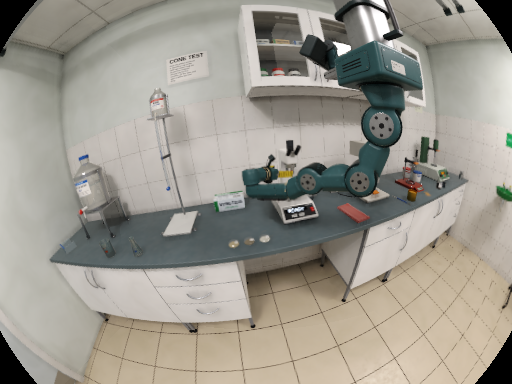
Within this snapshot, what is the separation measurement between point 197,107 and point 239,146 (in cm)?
40.5

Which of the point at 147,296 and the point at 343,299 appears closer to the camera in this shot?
the point at 147,296

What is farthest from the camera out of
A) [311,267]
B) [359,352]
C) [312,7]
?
[311,267]

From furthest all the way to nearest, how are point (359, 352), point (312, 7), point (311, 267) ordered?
point (311, 267) → point (312, 7) → point (359, 352)

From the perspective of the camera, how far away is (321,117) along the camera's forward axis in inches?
46.91

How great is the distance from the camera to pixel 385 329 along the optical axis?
764 millimetres

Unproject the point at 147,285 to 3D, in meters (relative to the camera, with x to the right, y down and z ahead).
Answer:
(-0.607, 0.523, 0.753)

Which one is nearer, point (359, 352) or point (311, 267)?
point (359, 352)

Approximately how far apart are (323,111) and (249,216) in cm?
95.2

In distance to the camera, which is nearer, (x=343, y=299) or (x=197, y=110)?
(x=197, y=110)

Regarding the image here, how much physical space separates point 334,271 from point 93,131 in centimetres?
251.3

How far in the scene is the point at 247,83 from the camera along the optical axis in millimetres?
892

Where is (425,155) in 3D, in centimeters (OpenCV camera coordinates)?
(190.8, -41.1, 128.6)

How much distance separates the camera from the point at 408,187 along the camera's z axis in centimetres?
107.2

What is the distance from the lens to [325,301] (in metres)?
1.19

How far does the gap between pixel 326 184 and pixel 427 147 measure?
195.8cm

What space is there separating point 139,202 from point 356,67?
1540mm

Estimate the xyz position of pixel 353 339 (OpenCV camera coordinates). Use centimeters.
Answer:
(69.6, 105.3, 79.7)

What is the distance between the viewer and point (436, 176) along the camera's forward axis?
3.593 feet

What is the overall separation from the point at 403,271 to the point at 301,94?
1895 mm

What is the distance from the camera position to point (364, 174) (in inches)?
15.09

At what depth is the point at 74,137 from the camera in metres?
0.90

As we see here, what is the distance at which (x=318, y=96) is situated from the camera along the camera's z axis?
1130mm
